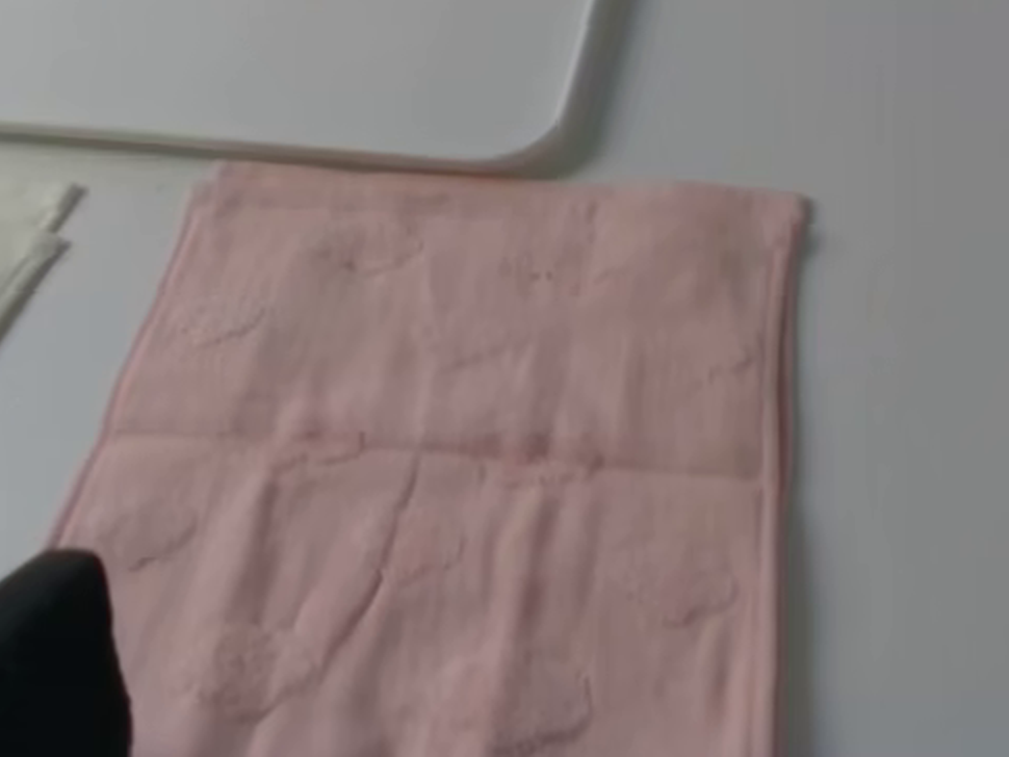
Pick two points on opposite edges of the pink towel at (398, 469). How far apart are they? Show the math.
True size ~ 23.2 cm
Edges: (92, 455), (778, 488)
Size in pixels = sqrt((778 - 92)**2 + (488 - 455)**2) = 687 px
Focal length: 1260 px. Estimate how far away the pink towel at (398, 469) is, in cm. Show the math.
Distance from the camera = focal length * true size / size in pixels = 1260 * 23.2 / 687 = 42.6 cm
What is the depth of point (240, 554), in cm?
40.1
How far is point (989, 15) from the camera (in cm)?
54.1
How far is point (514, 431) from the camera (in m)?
0.422
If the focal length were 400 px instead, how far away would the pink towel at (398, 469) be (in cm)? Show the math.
Distance from the camera = focal length * true size / size in pixels = 400 * 23.2 / 687 = 13.5 cm
